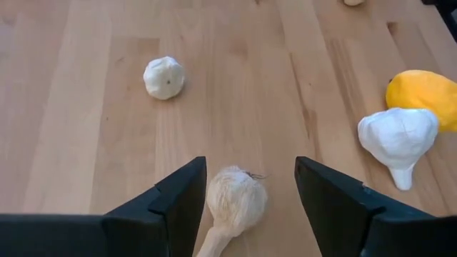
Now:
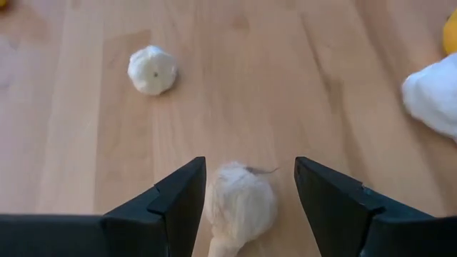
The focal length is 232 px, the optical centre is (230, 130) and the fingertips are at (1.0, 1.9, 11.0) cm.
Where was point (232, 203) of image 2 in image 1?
[238, 198]
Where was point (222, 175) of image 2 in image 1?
[229, 175]
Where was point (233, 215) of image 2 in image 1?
[237, 208]
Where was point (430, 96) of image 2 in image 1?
[378, 136]
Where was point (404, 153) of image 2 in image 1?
[355, 174]
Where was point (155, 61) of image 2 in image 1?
[171, 71]
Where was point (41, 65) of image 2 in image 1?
[42, 49]
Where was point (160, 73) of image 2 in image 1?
[172, 81]
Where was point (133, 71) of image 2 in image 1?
[149, 76]
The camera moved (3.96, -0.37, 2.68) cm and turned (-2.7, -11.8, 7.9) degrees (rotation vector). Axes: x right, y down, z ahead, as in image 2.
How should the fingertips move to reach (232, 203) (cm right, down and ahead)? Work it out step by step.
Same point in image 1: (238, 198)
Lens distortion: small
Corrected for the turn = (238, 198) rotated by (2.7, 11.8, -7.9) degrees = (295, 183)
Shift in x = 295 - 232 = 63 px
Pixels from centre = 295 - 230 = 65 px
Depth = (focal length · move right - pixels from centre · move ahead) / shift = (232 · 3.96 - 65 · 2.68) / 63 = (918.72 - 174.2) / 63 = 744.52 / 63 = 11.8 cm
Right of the camera = (x - centre x) · depth / focal length = (232 - 230) · 11.8 / 232 = 0.1 cm
Down from the camera = (y - centre y) · depth / focal length = (203 - 130) · 11.8 / 232 = 3.7 cm
From the fingertips = (right, down, depth) - fingertips = (0.1, 3.7, 11.8) - (1.0, 1.9, 11.0) = (-0.9, 1.8, 0.8) cm
If I closed now, would that point be between the fingertips? no
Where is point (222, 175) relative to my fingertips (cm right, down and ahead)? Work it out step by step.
Same point in image 1: (229, 175)
Lens distortion: small
Corrected for the turn = (229, 175) rotated by (2.7, 11.8, -7.9) degrees = (283, 161)
Shift in x = 283 - 222 = 61 px
Pixels from centre = 283 - 230 = 53 px
Depth = (focal length · move right - pixels from centre · move ahead) / shift = (232 · 3.96 - 53 · 2.68) / 61 = (918.72 - 142.04) / 61 = 776.68 / 61 = 12.7 cm
Right of the camera = (x - centre x) · depth / focal length = (222 - 230) · 12.7 / 232 = -0.4 cm
Down from the camera = (y - centre y) · depth / focal length = (175 - 130) · 12.7 / 232 = 2.5 cm
From the fingertips = (right, down, depth) - fingertips = (-0.4, 2.5, 12.7) - (1.0, 1.9, 11.0) = (-1.4, 0.6, 1.7) cm
If I closed now, would that point be between the fingertips? maybe
